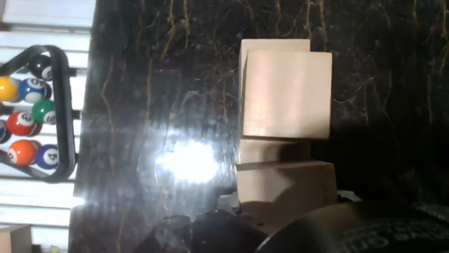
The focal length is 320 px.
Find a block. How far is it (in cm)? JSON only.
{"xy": [289, 76], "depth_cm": 21.9}
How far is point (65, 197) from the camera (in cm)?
32.5
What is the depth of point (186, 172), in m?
0.325
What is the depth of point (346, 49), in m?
0.339
